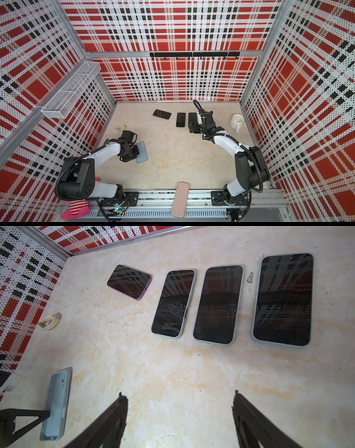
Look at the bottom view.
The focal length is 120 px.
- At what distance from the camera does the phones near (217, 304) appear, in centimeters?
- Close to 23.1 cm.
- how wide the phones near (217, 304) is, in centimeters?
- Just about 7.0 cm.
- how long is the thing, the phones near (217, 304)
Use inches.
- Around 5.8 in, longest side.
